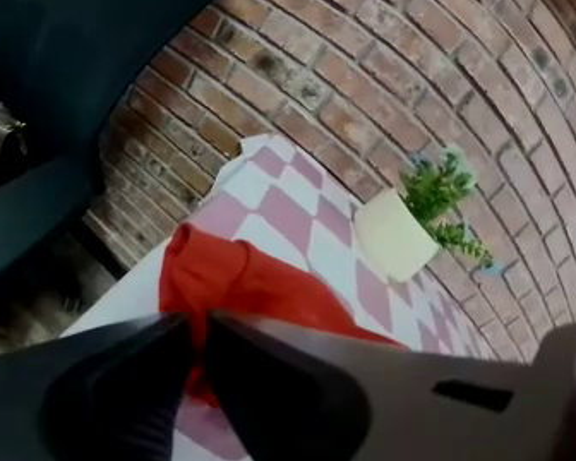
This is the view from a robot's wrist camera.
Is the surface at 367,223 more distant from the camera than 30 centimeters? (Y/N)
Y
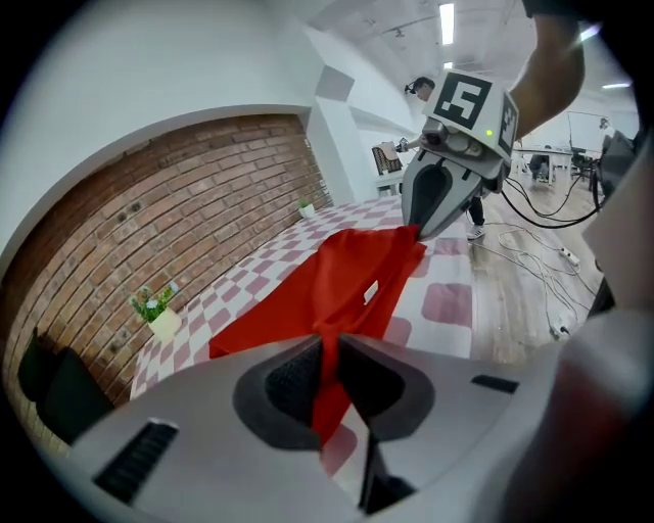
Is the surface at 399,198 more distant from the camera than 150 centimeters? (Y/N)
N
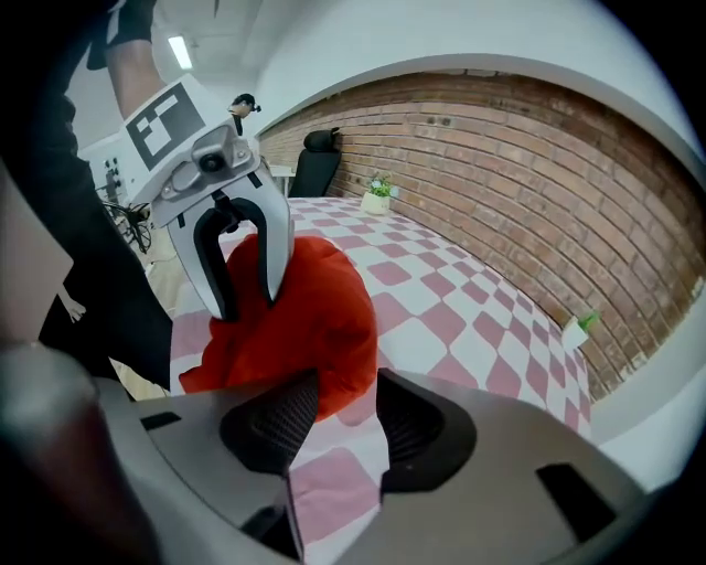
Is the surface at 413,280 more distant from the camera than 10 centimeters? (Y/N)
Y
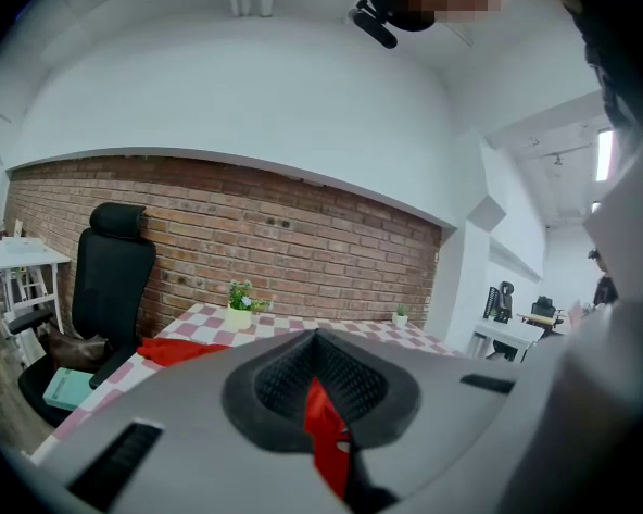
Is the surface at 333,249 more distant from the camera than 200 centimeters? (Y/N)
N
